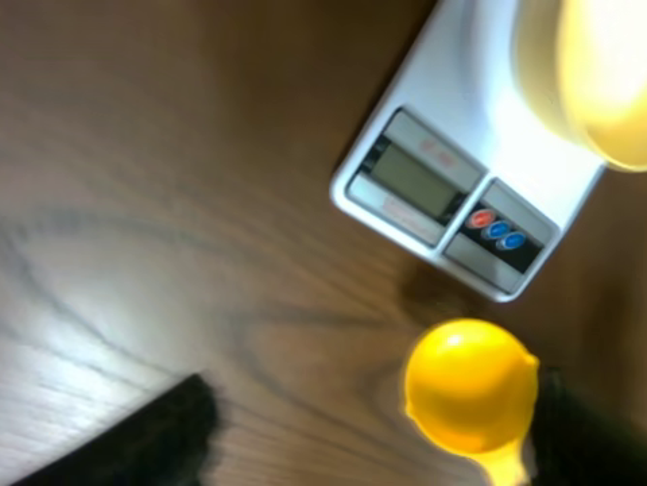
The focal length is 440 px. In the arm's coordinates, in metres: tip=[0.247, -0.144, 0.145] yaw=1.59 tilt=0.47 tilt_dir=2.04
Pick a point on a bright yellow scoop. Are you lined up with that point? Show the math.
Bright yellow scoop: at (472, 366)
Going straight down, the gripper lands at: (250, 238)
Gap right in the image ≈ 0.089 m
Gap up in the image ≈ -0.055 m
Image right, in the arm's axes = (cos(yaw), sin(yaw)) = (cos(1.59), sin(1.59)) = (-0.019, 1.000)
Image up, in the arm's axes = (-sin(yaw), cos(yaw)) = (-1.000, -0.019)
Move = gap right × image right + gap up × image up = 0.089 × (-0.019, 1.000) + (-0.055) × (-1.000, -0.019) = (0.053, 0.090) m
Target = tip + move = (0.247, -0.144) + (0.053, 0.090) = (0.300, -0.054) m
Distance to move = √(0.053² + 0.090²) = 0.104 m
Lined up (within 0.02 m)? 0.104 ≥ 0.02, so no
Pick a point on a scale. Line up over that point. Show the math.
Scale: at (460, 180)
Going straight down, the gripper lands at: (250, 238)
Gap right in the image ≈ 0.116 m
Gap up in the image ≈ 0.029 m
Image right, in the arm's axes = (cos(yaw), sin(yaw)) = (cos(1.59), sin(1.59)) = (-0.019, 1.000)
Image up, in the arm's axes = (-sin(yaw), cos(yaw)) = (-1.000, -0.019)
Move = gap right × image right + gap up × image up = 0.116 × (-0.019, 1.000) + 0.029 × (-1.000, -0.019) = (-0.031, 0.115) m
Target = tip + move = (0.247, -0.144) + (-0.031, 0.115) = (0.216, -0.029) m
Distance to move = √((-0.031)² + 0.115²) = 0.119 m
Lined up to begin with (within 0.02 m)? 0.119 ≥ 0.02, so no
